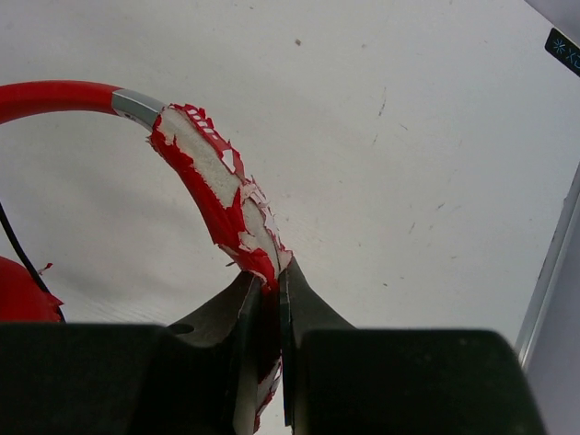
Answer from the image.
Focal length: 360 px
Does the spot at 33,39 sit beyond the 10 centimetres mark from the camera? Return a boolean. True
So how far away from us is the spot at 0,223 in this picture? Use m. Around 0.295 metres.
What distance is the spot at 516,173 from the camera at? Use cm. Around 43.8 centimetres.
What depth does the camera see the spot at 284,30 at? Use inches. Around 14.5 inches.
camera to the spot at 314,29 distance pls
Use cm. Around 37.6 centimetres.
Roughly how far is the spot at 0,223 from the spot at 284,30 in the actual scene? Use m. Around 0.314 metres.
